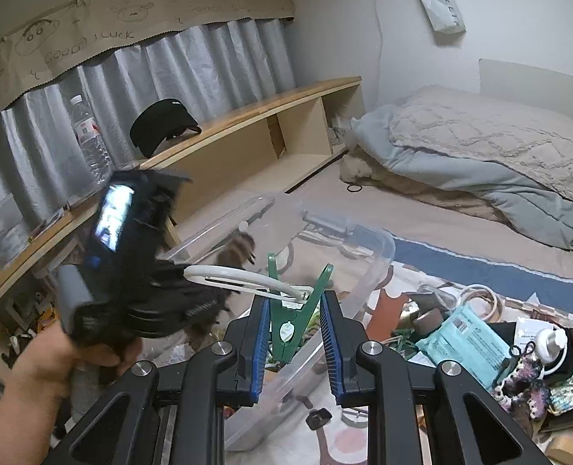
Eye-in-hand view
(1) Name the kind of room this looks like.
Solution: A bedroom
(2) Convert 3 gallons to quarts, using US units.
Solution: 12 quarts
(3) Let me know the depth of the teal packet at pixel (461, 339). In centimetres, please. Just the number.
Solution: 28
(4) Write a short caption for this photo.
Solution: Sorting clutter with a hand-held gripper
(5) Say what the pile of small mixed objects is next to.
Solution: An open white box
